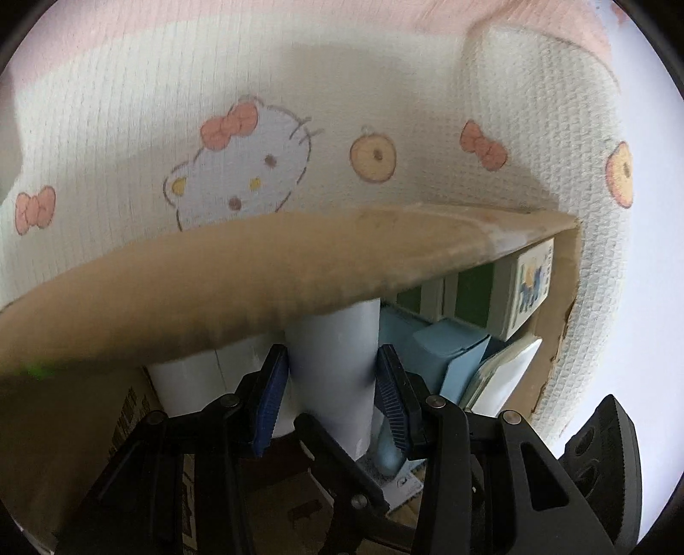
3D distance between point (189, 115) and point (481, 287): 23.2 cm
3D distance between point (424, 319) and point (347, 143): 17.4 cm
3D distance between point (461, 98) and point (247, 188): 22.6 cm
range to point (189, 115): 14.7 cm
